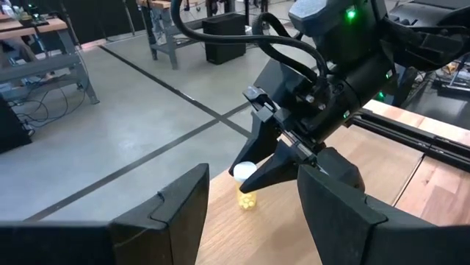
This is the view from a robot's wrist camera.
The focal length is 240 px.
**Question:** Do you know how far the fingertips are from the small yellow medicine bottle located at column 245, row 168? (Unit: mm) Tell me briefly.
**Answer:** Close to 157 millimetres.

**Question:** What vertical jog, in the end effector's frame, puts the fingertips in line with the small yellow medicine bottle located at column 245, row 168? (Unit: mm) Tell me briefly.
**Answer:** The gripper should go 71 millimetres down.

